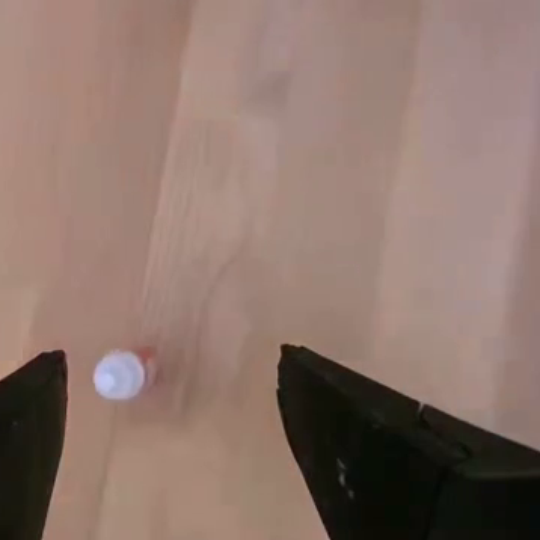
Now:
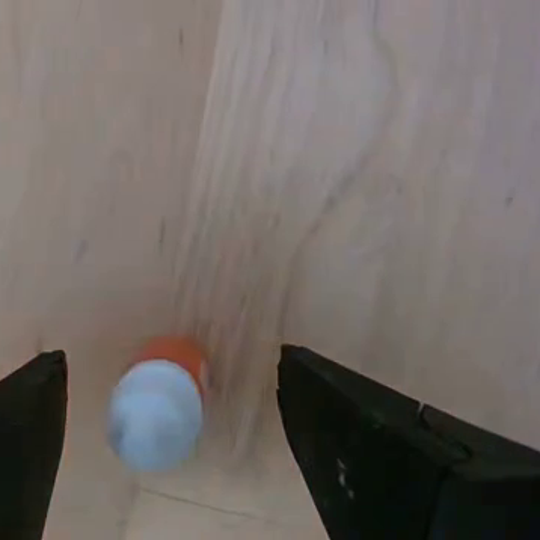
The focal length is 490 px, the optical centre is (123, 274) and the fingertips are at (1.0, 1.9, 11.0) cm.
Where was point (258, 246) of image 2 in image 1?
[183, 297]
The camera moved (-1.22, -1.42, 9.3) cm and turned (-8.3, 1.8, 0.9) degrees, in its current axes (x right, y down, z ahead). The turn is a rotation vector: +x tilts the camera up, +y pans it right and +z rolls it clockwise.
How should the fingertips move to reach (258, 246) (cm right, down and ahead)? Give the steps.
Same point in image 1: (183, 297)
Lens distortion: small
Corrected for the turn = (183, 297) rotated by (8.3, -1.8, -0.9) degrees = (167, 225)
Parallax in x = 167 - 258 = -91 px
Pixels from centre = 167 - 123 = 44 px
Depth = (focal length × move right - pixels from centre × move ahead) / parallax = (490 × (-1.22) - 44 × 9.3) / (-91) = (-597.8 - 409.2) / (-91) = -1007 / (-91) = 11.1 cm
Right of the camera = (x - centre x) × depth / focal length = (258 - 123) × 11.1 / 490 = 3.1 cm
Down from the camera = (y - centre y) × depth / focal length = (246 - 274) × 11.1 / 490 = -0.6 cm
Offset = (right, down, depth) - fingertips = (3.1, -0.6, 11.1) - (1.0, 1.9, 11.0) = (2.1, -2.5, 0.1) cm
Would the fingertips close on that exact spot? no
